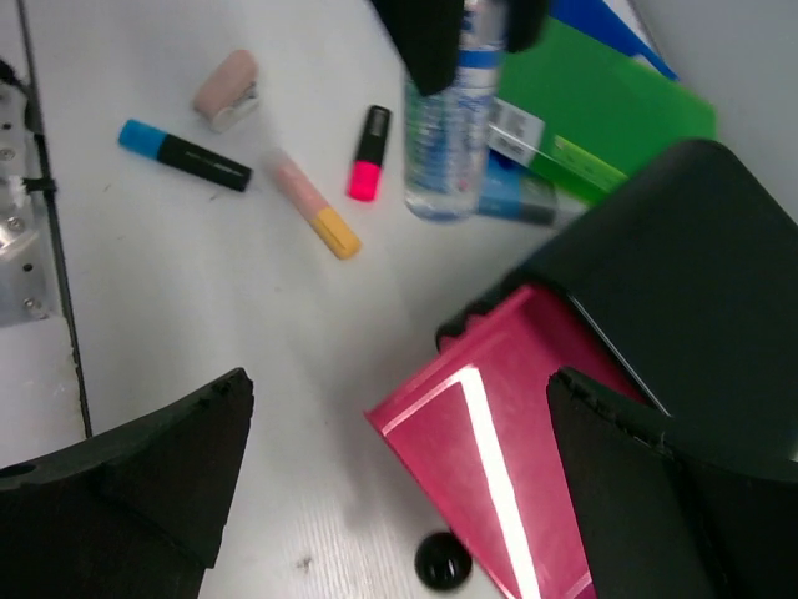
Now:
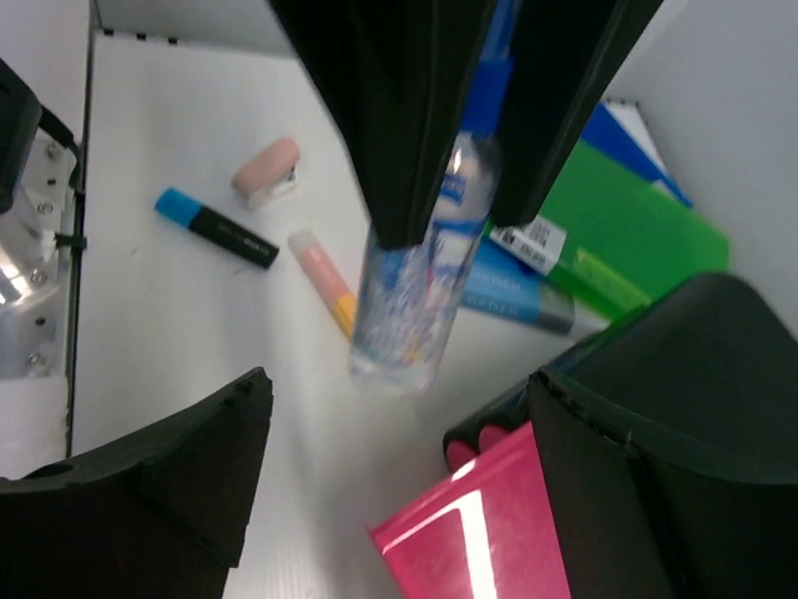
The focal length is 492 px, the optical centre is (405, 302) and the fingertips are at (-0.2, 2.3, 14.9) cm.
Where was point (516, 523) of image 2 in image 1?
[505, 397]
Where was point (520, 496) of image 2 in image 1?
[507, 373]
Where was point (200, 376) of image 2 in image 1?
[195, 300]
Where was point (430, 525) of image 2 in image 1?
[426, 406]
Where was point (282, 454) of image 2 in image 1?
[284, 364]
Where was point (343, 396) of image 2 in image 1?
[335, 305]
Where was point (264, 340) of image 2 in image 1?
[251, 260]
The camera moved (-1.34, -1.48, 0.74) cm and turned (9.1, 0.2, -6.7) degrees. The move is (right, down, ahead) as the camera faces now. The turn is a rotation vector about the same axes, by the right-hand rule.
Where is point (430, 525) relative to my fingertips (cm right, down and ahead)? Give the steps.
Same point in image 1: (426, 406)
Lens distortion: small, but there's too little parallax to triangulate reliably
Estimated depth ≈ 25.5 cm
Right of the camera = (x − centre x) × depth / focal length = (430 − 405) × 25.5 / 492 = 1.3 cm
Down from the camera = (y − centre y) × depth / focal length = (525 − 302) × 25.5 / 492 = 11.6 cm
Offset = (right, down, depth) − fingertips = (1.3, 11.6, 25.5) − (-0.2, 2.3, 14.9) = (1.5, 9.3, 10.6) cm
Between the fingers? no
